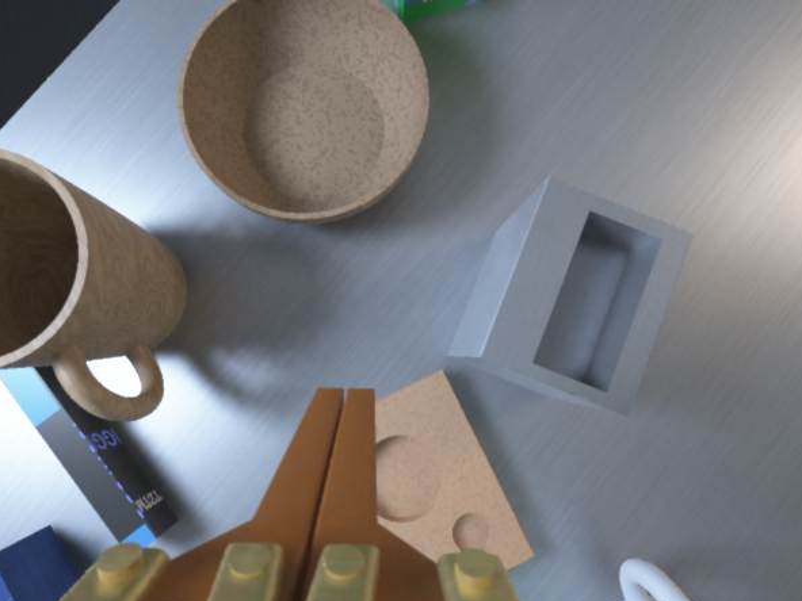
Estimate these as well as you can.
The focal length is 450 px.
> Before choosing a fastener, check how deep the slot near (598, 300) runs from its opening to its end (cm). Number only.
2.3
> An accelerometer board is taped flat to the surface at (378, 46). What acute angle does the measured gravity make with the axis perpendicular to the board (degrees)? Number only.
60
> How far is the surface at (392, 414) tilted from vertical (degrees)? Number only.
90
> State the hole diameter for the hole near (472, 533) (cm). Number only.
2.0
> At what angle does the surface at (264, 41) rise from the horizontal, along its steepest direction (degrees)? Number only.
53
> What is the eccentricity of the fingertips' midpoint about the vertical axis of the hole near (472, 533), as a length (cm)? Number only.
8.7
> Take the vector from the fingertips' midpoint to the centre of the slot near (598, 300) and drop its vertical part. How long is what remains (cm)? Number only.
9.6
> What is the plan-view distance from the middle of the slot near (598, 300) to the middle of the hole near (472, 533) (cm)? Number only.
11.3
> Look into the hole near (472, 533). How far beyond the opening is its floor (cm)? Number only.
0.4
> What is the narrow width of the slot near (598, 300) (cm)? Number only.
2.9
